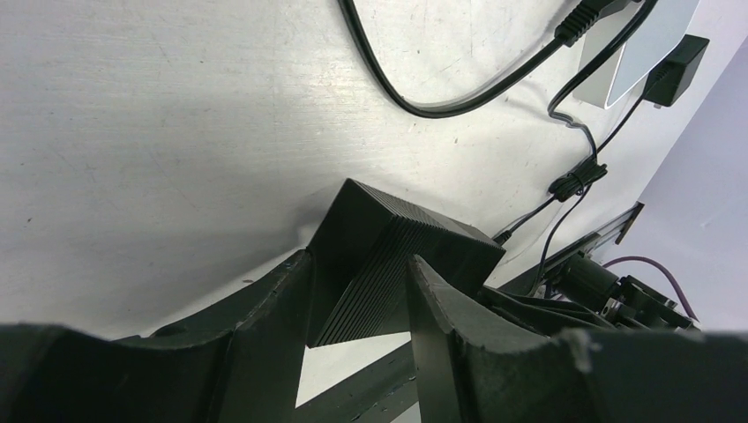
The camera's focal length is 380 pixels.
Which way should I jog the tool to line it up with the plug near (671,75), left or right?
Right.
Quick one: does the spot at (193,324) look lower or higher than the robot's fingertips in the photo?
Lower.
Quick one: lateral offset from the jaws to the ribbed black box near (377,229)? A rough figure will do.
7 millimetres right.
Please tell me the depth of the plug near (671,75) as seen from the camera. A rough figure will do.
~324 millimetres.
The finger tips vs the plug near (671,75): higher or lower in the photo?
Lower.
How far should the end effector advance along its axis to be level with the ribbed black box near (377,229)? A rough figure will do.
~10 millimetres.
